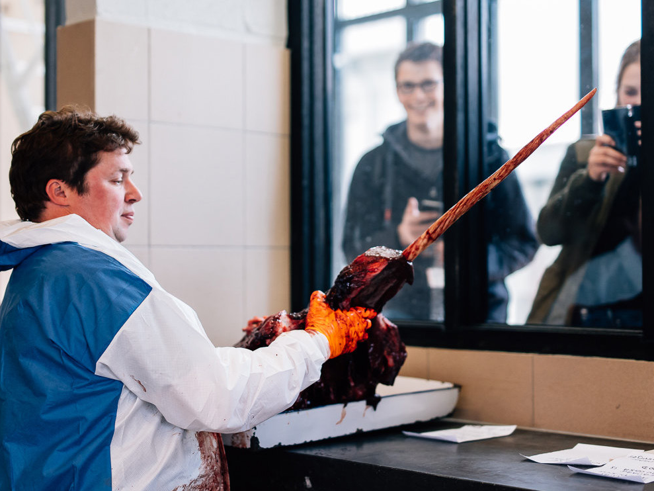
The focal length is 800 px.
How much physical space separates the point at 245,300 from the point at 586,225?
1.20m

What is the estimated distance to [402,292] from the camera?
9.05ft

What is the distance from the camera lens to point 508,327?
2.33 meters

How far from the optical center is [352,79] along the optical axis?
2.96 metres

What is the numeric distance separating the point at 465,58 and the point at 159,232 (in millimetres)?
1112

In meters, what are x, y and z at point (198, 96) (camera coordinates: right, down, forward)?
(-0.44, -0.50, 2.71)

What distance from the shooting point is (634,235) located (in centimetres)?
222

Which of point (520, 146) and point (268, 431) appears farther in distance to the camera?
point (520, 146)

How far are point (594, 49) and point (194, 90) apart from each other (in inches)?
50.7

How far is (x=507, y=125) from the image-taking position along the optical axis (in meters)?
2.51

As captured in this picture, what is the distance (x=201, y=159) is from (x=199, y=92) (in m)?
0.23

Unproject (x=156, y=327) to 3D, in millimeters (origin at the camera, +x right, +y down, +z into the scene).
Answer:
(-309, 148, 1450)

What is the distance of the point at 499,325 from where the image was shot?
2406 millimetres

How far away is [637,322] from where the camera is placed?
85.5 inches

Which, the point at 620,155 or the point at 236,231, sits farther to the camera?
the point at 236,231

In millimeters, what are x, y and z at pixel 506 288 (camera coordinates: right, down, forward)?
(559, 135, 2484)

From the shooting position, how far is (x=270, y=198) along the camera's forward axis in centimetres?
294

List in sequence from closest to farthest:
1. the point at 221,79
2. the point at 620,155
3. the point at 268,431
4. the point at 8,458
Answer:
the point at 8,458 → the point at 268,431 → the point at 620,155 → the point at 221,79

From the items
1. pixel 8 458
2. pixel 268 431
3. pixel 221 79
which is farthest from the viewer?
pixel 221 79

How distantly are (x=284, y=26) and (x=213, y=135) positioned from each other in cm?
56

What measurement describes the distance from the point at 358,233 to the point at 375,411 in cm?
96

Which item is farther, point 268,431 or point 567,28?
point 567,28

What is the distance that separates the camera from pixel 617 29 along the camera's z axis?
2257 mm
